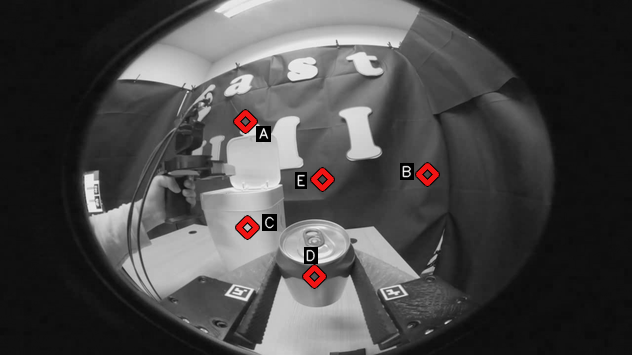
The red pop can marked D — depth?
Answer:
0.092 meters.
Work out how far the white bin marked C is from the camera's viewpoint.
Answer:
0.325 meters.
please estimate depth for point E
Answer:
0.729 meters.
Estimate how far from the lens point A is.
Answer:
0.798 meters.
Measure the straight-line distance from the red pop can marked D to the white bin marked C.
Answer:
0.286 meters.
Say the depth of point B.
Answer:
0.624 meters.
